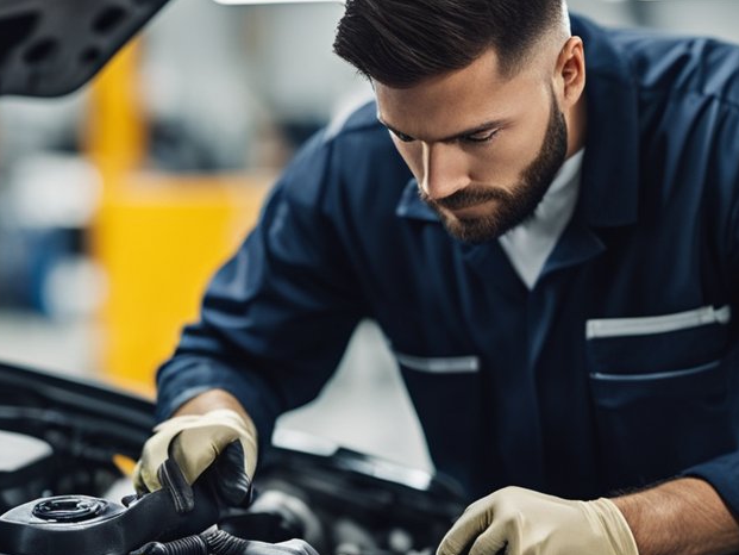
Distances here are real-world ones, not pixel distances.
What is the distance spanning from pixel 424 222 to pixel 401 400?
571cm

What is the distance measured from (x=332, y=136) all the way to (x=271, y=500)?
1.94 ft

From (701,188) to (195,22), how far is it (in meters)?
12.2

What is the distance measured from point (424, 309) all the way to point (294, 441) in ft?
1.07

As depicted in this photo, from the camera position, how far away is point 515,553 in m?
1.39

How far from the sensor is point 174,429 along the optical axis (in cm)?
167

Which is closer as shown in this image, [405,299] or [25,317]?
[405,299]

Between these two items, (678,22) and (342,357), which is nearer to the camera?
(342,357)

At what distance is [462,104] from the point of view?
153 cm

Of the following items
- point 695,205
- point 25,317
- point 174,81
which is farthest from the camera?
point 174,81

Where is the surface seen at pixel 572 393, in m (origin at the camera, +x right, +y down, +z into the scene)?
(0.29, 0.16, 1.83)

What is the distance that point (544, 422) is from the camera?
6.09ft

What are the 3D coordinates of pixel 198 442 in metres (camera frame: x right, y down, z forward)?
(-0.22, 0.21, 1.63)

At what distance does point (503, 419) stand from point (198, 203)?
15.6 feet

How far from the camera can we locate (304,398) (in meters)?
2.03

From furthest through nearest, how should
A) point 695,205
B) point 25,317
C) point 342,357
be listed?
1. point 25,317
2. point 342,357
3. point 695,205

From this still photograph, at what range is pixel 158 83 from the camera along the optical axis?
1285cm

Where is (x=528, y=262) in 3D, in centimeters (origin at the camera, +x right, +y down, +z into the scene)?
(22, -2, 183)

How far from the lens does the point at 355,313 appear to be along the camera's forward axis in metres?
2.05

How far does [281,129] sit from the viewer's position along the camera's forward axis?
500 inches

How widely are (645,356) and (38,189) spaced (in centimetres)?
962

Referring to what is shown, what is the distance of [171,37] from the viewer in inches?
529

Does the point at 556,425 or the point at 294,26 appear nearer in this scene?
the point at 556,425
